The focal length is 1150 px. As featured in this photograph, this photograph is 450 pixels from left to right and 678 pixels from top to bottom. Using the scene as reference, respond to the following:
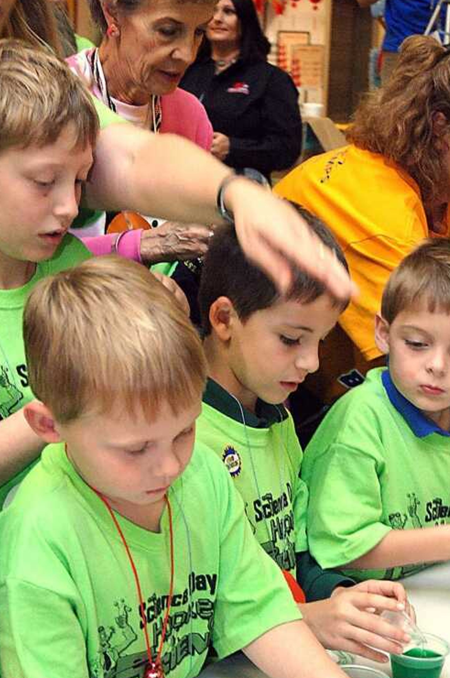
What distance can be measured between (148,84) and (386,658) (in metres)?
1.48

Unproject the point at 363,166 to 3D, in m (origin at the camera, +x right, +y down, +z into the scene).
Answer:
(0.32, -0.40, 2.70)

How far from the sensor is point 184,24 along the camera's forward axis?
8.56 ft

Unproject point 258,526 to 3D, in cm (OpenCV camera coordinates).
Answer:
(6, 32, 193)

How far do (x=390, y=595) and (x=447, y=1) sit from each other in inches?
198

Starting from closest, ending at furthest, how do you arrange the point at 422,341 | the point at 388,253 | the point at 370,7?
the point at 422,341 → the point at 388,253 → the point at 370,7

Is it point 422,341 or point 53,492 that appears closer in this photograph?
point 53,492

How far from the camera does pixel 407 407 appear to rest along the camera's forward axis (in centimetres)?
216

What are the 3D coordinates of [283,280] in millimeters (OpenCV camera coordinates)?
(75, -75, 1487)

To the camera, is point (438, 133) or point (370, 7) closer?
point (438, 133)

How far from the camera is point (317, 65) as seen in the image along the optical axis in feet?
53.2

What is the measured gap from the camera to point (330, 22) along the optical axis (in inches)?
671

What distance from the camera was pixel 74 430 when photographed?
57.6 inches

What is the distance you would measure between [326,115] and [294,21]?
1.38m

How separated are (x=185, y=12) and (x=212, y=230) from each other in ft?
2.26

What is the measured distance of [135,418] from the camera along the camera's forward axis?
4.69ft

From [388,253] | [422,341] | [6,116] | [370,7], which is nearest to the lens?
[6,116]

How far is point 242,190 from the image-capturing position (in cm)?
169

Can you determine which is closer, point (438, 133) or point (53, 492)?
point (53, 492)

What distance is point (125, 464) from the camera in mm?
1434

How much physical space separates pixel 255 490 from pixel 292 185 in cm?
109

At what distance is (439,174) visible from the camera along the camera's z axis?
2.67 m

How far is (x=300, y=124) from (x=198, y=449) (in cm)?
383
